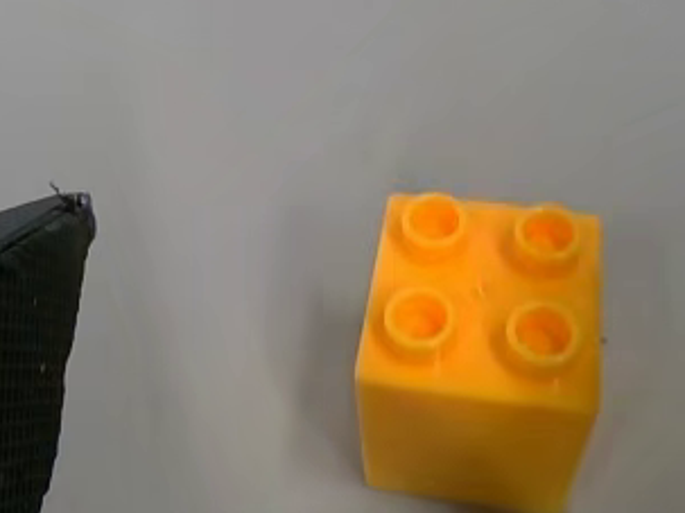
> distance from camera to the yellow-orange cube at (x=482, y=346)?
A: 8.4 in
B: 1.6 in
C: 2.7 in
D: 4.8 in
D
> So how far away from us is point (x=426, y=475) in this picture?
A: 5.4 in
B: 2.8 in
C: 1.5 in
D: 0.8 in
A
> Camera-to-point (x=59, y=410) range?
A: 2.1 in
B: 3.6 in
B
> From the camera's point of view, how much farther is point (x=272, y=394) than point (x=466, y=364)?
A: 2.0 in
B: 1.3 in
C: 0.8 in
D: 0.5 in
B
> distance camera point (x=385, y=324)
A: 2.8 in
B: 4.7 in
B
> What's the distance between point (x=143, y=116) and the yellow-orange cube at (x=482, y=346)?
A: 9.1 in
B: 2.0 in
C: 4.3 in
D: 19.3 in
C
